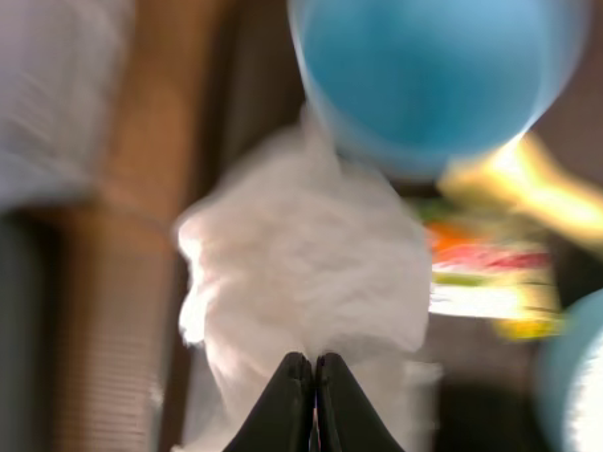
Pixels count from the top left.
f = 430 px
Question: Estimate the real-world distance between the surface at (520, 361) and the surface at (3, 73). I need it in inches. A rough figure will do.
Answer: 10 inches

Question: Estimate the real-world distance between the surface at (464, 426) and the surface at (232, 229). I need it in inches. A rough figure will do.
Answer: 6 inches

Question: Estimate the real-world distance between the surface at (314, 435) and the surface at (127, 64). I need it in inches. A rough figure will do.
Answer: 7 inches

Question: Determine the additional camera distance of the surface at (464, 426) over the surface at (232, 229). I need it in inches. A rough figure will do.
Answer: 2 inches

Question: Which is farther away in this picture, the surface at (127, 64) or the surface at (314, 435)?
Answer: the surface at (127, 64)

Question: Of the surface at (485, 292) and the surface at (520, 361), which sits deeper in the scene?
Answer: the surface at (520, 361)

